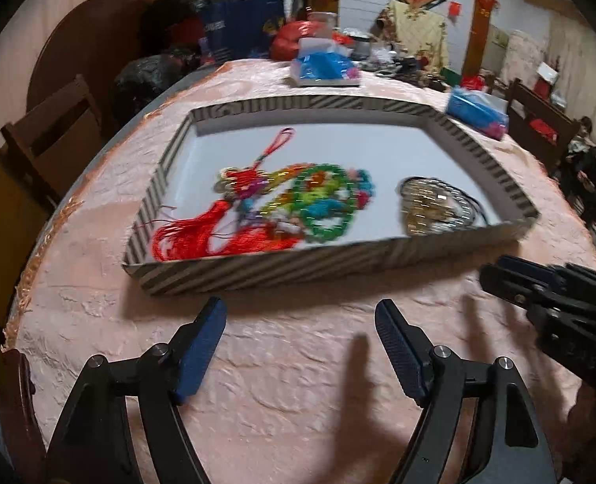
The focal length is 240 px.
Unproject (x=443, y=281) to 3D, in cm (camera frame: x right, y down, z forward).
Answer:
(10.1, 2.7, 14.5)

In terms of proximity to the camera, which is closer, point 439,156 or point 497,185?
point 497,185

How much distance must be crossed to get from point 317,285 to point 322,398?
0.067 meters

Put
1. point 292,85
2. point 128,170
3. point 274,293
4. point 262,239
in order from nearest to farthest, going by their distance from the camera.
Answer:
point 274,293 → point 262,239 → point 128,170 → point 292,85

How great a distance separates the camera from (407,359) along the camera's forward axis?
7.4cm

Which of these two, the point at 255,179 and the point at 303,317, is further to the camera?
the point at 255,179

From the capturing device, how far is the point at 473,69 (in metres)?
1.947

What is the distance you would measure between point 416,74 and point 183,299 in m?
0.731

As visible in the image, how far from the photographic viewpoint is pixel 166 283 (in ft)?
0.409

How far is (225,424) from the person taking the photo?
93 millimetres

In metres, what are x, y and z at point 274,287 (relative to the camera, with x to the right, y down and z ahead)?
(-0.014, 0.027, 0.143)

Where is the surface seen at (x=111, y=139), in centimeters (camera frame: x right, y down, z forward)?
(-33.6, -18.5, 31.1)

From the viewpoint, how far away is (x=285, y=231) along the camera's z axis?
0.532 feet

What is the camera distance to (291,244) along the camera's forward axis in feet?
0.528

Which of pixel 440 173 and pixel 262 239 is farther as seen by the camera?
pixel 440 173

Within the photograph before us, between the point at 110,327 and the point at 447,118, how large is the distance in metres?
0.416

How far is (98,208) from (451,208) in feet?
1.120

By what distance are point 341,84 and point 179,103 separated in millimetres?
319

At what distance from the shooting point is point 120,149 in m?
0.270

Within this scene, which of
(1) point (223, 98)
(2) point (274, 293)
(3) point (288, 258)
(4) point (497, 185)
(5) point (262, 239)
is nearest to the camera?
(3) point (288, 258)

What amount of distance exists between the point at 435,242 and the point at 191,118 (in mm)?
281

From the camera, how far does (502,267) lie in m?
0.112

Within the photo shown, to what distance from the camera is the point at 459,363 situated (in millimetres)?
62
